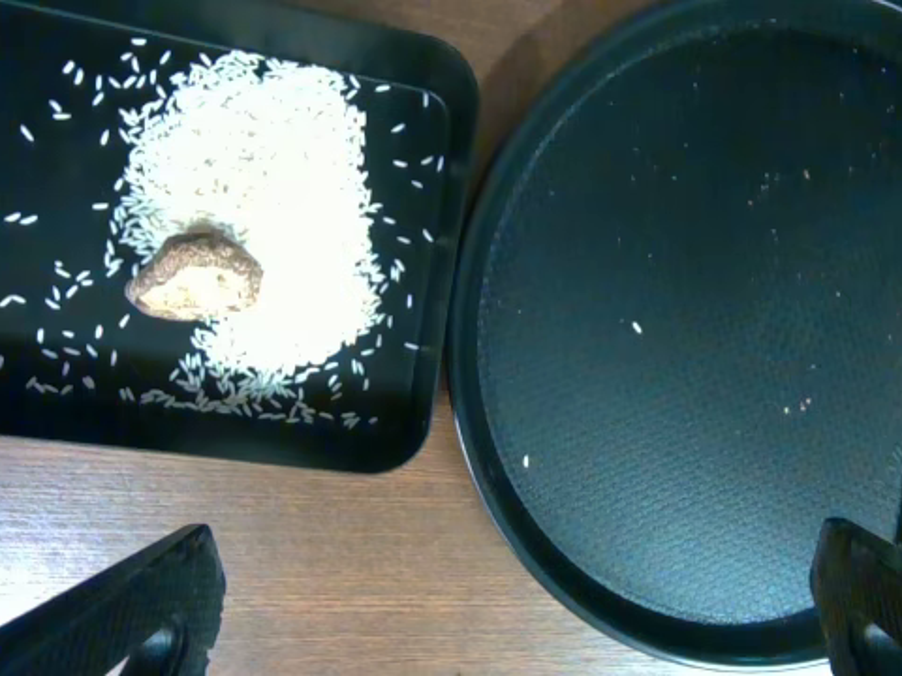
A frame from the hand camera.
Prompt: which way to nudge the arm for the black rectangular tray seen at [0, 46], left or right
Response: left

Prompt: How far do you have to raise or lower the gripper, in its own frame, to point straight at the black rectangular tray seen at [0, 46] (millimeters)? Leave out the unit. Use signs: + is down.
Response: -71

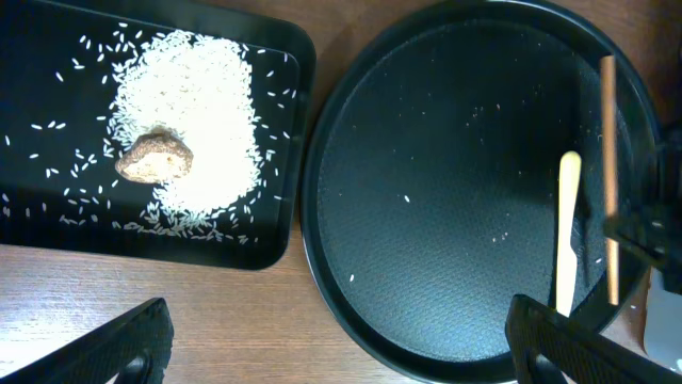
Prompt: which way to nudge the arm for the black rectangular tray seen at [44, 26], left or right
Response: left

Prompt: How far do you have to raise or lower the gripper, in its own frame, to point straight at the black rectangular tray seen at [44, 26] (millimeters)? Leave out the unit. Count down as positive.
Response: -71

